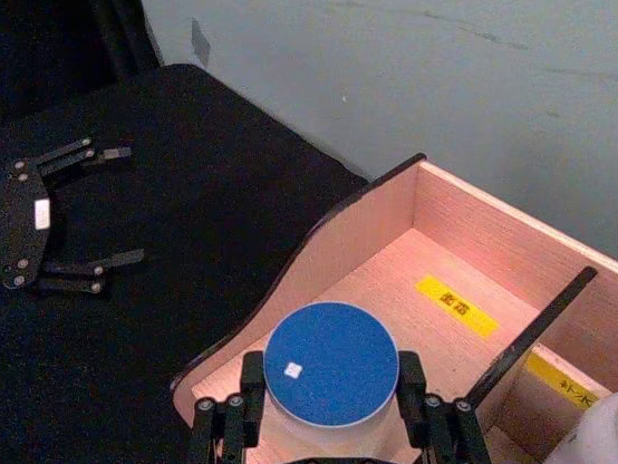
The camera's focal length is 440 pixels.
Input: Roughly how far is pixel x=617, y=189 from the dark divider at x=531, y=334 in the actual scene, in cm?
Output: 13.8 centimeters
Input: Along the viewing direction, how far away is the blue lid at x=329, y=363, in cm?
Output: 15.2 centimeters
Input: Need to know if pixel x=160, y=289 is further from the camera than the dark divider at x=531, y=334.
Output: Yes
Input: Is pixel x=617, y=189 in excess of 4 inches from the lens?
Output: Yes
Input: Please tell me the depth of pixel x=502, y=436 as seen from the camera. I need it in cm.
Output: 23.5 centimeters
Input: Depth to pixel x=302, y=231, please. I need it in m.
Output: 0.422 meters
